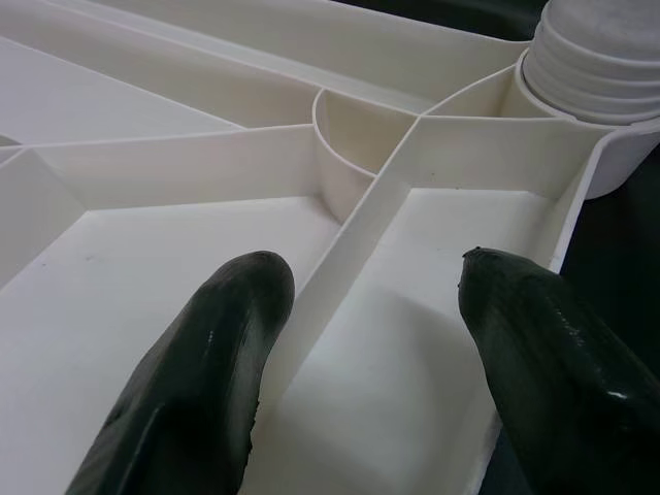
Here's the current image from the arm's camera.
i need the depth for point (335, 208)
approx. 174 millimeters
what is distance between point (198, 357) and point (622, 141)
approx. 150 millimeters
Give the depth of point (437, 156) relative to the camera.
approx. 167 millimeters
